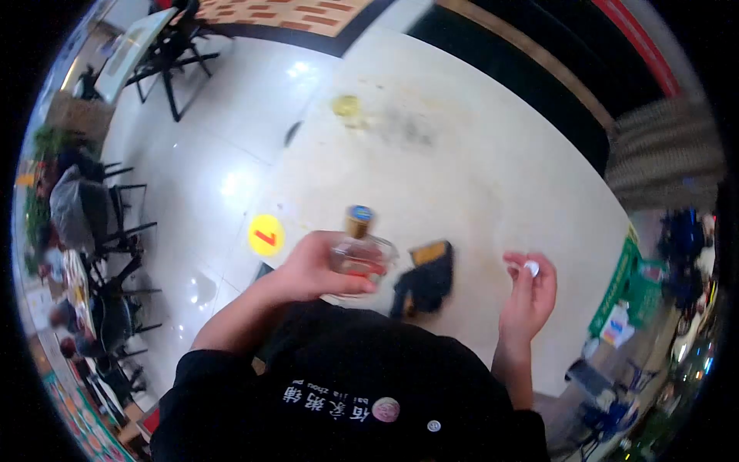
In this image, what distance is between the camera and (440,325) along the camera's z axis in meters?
0.482

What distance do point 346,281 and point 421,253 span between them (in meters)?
0.296

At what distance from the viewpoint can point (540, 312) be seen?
0.222m

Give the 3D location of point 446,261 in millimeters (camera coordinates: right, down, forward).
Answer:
(163, 56, 493)

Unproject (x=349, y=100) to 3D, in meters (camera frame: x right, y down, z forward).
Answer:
(-0.044, -0.274, 0.426)

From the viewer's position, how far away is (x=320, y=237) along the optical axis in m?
0.257

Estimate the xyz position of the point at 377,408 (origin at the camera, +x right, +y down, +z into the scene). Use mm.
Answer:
(5, 134, 148)

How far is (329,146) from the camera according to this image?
1178mm

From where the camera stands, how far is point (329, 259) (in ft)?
0.798

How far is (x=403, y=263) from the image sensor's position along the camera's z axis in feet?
1.657

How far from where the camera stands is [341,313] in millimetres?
408

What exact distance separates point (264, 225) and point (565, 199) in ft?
2.621

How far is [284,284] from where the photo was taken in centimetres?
24.3

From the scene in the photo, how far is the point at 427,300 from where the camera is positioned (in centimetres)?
47.9
